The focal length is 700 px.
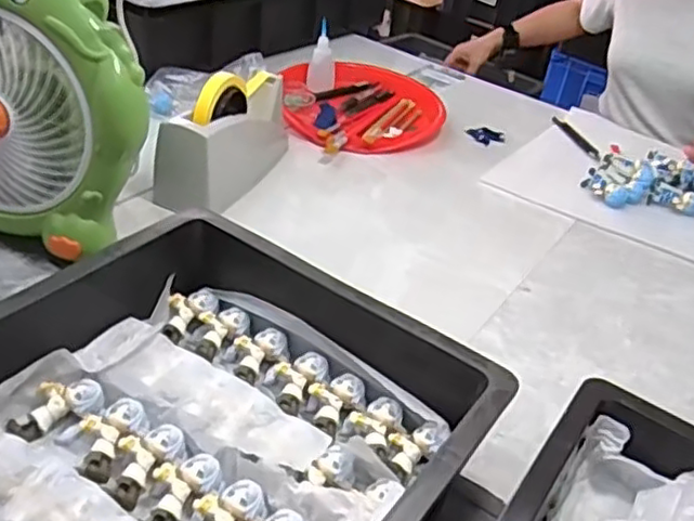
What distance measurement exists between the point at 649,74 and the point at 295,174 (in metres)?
0.726

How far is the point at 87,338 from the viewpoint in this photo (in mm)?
521

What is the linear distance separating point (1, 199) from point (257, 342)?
0.940 ft

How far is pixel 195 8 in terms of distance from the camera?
974mm

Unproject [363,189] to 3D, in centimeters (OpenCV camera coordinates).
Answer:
(1.9, -8.6, 83.5)

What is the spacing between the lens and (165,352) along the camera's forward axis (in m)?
0.529

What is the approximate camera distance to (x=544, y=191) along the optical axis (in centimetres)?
87.3

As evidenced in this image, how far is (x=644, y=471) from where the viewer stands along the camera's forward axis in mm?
467

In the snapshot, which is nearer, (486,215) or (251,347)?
(251,347)

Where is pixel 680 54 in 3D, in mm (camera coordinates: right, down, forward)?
(554, -342, 1155)

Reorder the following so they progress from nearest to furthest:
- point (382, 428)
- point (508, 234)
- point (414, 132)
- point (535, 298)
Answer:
point (382, 428)
point (535, 298)
point (508, 234)
point (414, 132)

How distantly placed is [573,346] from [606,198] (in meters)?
0.284

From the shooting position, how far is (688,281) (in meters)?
0.757

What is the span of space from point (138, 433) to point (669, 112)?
105.7 cm

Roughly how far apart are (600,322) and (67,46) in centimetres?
53.8

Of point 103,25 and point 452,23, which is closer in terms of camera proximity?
point 103,25

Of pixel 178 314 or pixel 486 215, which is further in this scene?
pixel 486 215

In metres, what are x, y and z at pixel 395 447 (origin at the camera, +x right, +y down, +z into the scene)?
(0.034, 0.132, 0.492)

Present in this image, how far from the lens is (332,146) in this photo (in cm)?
87.6

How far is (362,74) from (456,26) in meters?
1.549

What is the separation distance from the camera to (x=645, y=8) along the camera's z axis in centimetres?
118.2

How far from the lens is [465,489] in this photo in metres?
0.503

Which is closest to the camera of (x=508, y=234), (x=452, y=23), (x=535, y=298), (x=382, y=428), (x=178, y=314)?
(x=382, y=428)
